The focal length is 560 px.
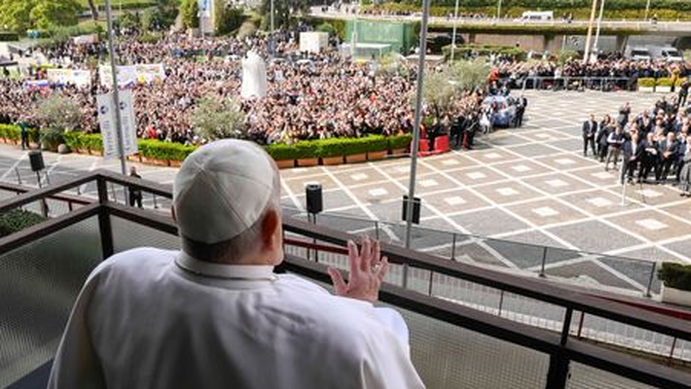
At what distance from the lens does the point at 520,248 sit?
10598 mm

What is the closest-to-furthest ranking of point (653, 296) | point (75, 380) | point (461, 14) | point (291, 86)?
point (75, 380)
point (653, 296)
point (291, 86)
point (461, 14)

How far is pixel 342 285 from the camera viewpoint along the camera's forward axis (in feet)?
5.60

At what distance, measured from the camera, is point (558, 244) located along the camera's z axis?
12.3m

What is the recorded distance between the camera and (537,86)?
1324 inches

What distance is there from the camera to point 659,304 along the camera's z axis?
9.45 m

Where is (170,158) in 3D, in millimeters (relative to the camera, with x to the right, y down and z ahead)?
(-6197, -1321, 20540)

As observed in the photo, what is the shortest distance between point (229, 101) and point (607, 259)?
49.8 feet

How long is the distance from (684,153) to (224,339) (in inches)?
688

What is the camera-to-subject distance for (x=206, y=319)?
3.95ft

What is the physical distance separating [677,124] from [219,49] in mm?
41807

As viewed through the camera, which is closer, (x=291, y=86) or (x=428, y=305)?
(x=428, y=305)

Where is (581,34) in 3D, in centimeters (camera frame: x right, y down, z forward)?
(2332, -1582, 5287)

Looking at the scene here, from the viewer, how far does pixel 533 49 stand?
180ft

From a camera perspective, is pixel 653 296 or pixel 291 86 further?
pixel 291 86

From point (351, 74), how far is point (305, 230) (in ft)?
102

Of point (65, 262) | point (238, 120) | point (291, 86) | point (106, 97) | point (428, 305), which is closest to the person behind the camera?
point (428, 305)

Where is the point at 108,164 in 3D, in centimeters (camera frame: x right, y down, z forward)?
(-862, -113, 2117)

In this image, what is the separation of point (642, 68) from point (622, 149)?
2133 centimetres

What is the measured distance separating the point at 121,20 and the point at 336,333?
75.1 meters

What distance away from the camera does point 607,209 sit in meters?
14.2

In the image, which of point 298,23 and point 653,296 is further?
point 298,23

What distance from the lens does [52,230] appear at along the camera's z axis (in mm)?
3438
